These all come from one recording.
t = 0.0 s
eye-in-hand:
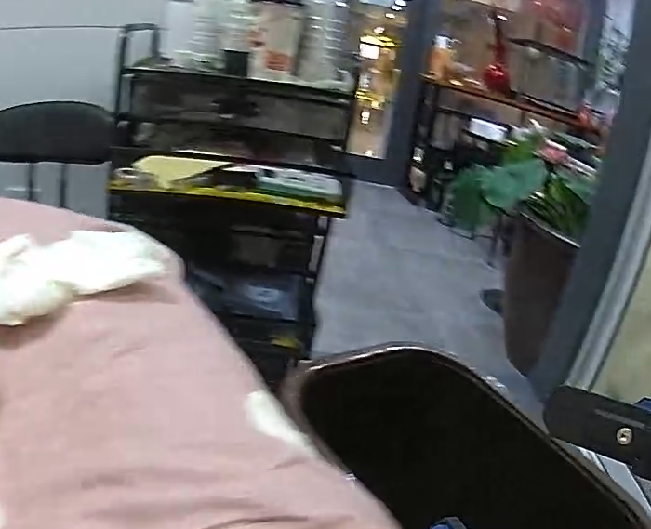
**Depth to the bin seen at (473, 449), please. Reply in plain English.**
The bin seen at (473, 449) lies at roughly 18.5 inches from the camera.

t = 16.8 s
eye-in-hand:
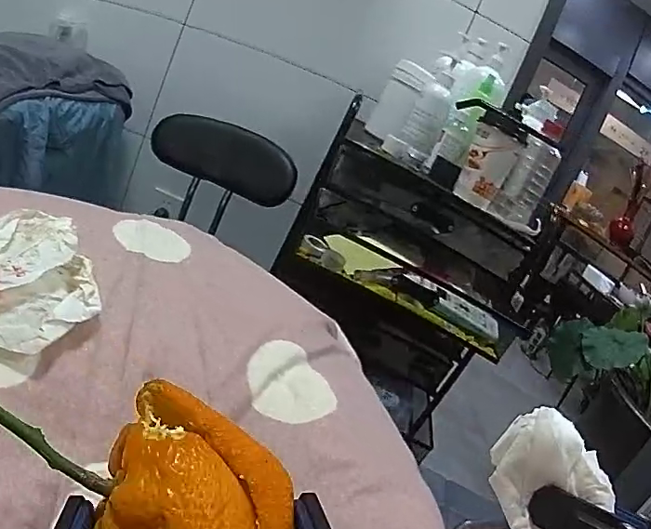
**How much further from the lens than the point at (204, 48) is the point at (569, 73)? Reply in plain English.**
The point at (569, 73) is more remote from the camera than the point at (204, 48) by 107.8 inches.

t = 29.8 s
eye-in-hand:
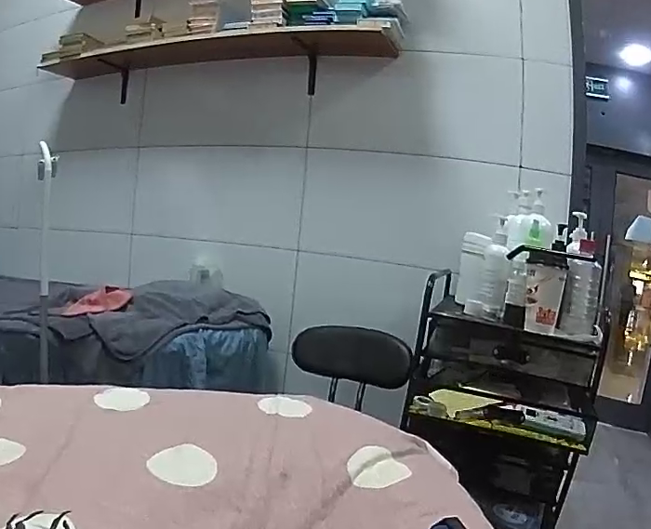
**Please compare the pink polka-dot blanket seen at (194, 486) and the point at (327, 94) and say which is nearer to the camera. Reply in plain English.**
Of the pink polka-dot blanket seen at (194, 486) and the point at (327, 94), the lower depth value goes to the pink polka-dot blanket seen at (194, 486).

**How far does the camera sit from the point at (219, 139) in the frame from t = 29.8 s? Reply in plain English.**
Measured from the camera, the point at (219, 139) in the frame from t = 29.8 s is 67.1 inches away.

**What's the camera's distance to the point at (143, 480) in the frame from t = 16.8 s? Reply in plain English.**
The point at (143, 480) in the frame from t = 16.8 s sits 3.9 inches from the camera.

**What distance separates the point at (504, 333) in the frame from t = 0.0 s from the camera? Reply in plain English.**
The picture puts the point at (504, 333) in the frame from t = 0.0 s at a depth of 90.2 inches.

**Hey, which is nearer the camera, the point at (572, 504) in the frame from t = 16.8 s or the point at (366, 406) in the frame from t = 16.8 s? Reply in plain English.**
Depth-wise, of the point at (572, 504) in the frame from t = 16.8 s and the point at (366, 406) in the frame from t = 16.8 s, the nearer is the point at (572, 504) in the frame from t = 16.8 s.

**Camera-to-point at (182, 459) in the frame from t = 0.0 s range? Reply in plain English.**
The picture puts the point at (182, 459) in the frame from t = 0.0 s at a depth of 8.8 inches.

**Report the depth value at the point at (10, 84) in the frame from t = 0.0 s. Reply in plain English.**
Seen from the camera, the point at (10, 84) in the frame from t = 0.0 s lies at a depth of 45.4 inches.

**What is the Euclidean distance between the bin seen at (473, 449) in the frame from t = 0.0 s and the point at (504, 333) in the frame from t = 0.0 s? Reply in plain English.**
The direct distance between the bin seen at (473, 449) in the frame from t = 0.0 s and the point at (504, 333) in the frame from t = 0.0 s works out to 75.8 inches.

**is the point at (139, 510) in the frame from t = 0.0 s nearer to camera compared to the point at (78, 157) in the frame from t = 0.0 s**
Yep.

